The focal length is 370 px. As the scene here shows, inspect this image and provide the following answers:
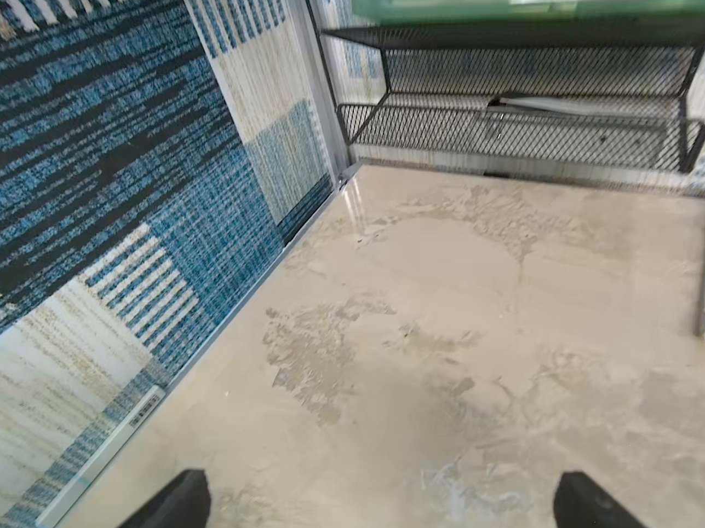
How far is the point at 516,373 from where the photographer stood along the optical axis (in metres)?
0.269

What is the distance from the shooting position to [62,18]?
295mm

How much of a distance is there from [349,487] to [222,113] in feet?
1.203

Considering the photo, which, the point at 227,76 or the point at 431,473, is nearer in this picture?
the point at 431,473

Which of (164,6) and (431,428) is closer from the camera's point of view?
(431,428)

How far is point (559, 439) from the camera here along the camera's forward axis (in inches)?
9.08

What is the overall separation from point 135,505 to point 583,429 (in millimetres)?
319

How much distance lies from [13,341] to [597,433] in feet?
1.411

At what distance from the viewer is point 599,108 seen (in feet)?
1.131

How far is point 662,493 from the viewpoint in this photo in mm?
196

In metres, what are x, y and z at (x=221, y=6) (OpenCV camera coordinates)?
(-0.129, -0.242, 0.394)

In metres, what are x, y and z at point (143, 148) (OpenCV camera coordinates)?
(-0.187, -0.097, 0.357)

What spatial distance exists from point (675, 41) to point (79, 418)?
23.40 inches

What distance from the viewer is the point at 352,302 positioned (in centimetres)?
36.1

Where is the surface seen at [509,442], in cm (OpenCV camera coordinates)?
(10.7, 11.4, 23.7)

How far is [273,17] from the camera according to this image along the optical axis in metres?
0.446

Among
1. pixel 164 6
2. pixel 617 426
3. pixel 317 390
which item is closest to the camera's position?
pixel 617 426

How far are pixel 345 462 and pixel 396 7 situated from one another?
0.318 m

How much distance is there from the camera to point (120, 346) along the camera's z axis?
36.9cm

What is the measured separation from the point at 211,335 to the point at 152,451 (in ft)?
0.506

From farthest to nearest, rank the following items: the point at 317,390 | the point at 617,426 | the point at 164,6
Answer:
the point at 164,6 > the point at 317,390 > the point at 617,426

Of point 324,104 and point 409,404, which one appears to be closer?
point 409,404

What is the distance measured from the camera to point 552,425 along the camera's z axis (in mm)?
237
